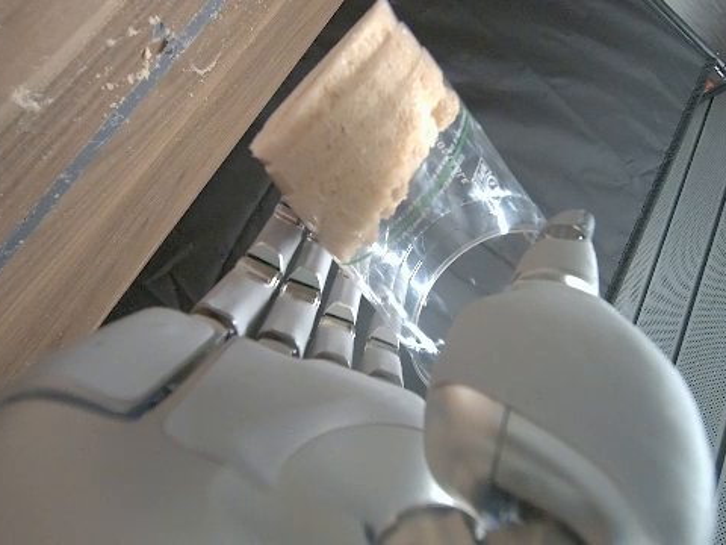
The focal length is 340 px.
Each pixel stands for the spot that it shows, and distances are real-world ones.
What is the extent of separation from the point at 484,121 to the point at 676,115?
570mm

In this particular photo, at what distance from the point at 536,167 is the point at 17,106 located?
0.829 metres

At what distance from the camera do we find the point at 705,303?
1244 mm

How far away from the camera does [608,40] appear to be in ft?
2.784

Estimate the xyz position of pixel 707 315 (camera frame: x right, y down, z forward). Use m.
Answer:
(1.287, 0.149, 1.216)

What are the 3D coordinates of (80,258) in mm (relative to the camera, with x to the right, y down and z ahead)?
(-317, -14, 388)

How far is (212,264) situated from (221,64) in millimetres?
291

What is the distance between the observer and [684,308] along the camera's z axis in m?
1.295

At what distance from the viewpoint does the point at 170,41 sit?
331 millimetres

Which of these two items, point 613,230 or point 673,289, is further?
point 673,289

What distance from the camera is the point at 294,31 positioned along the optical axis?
22.10 inches

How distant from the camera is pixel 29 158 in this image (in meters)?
0.265

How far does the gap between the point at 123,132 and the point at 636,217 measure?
3.347ft

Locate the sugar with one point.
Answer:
(342, 144)

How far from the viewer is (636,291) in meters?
1.481

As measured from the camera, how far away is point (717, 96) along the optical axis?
5.668ft

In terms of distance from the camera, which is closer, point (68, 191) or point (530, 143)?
point (68, 191)

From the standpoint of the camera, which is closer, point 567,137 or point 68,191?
point 68,191
